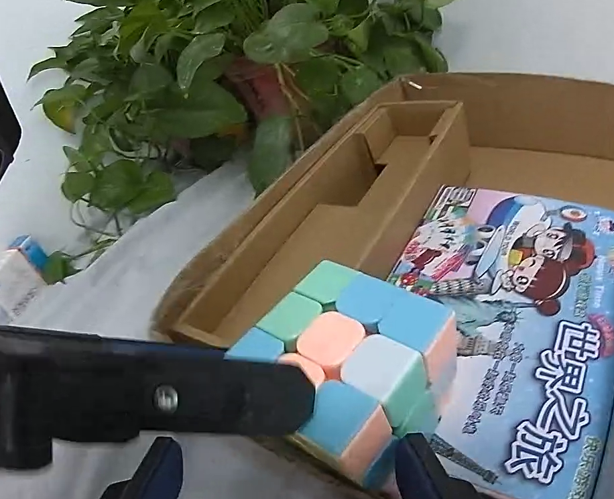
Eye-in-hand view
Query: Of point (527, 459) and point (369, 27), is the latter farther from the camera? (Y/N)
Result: Y.
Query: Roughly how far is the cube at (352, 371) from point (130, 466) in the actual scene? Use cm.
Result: 14.4
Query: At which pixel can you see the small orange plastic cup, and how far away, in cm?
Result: Not in this picture.
